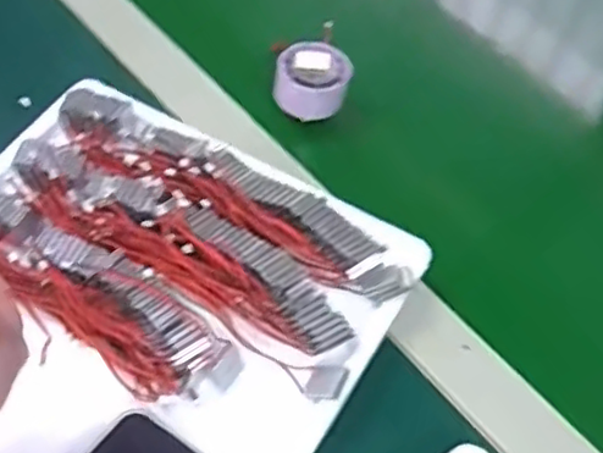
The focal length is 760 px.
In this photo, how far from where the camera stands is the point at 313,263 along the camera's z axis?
1.421 feet

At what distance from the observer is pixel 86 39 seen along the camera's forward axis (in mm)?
536

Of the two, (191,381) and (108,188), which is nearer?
(191,381)

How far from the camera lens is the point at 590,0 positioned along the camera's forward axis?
2386mm

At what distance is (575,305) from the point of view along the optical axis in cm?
141.9

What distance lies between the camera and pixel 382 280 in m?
0.425

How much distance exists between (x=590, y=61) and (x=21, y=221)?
2.285 metres

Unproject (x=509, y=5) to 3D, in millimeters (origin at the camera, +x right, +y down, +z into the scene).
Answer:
(608, -662, 2494)

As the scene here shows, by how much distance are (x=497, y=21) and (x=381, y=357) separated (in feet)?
7.435

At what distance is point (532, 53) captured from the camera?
250.2cm

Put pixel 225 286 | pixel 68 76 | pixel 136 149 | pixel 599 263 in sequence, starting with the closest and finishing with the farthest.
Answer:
pixel 225 286 → pixel 136 149 → pixel 68 76 → pixel 599 263

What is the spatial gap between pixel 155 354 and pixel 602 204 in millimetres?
1169

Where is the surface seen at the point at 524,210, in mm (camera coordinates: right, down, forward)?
(394, -25, 1481)

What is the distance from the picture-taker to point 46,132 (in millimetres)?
468

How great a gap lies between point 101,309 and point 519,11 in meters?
2.323

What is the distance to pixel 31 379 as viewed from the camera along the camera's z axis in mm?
379

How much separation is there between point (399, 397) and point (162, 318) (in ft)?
0.445

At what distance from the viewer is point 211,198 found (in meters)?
0.437

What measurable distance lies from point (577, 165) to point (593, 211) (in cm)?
8.4

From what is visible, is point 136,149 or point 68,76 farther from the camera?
point 68,76

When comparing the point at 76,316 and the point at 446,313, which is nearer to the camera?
the point at 76,316

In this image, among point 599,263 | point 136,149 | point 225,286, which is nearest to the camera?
point 225,286

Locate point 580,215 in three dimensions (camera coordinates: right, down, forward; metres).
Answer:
(0.468, -0.014, 1.417)
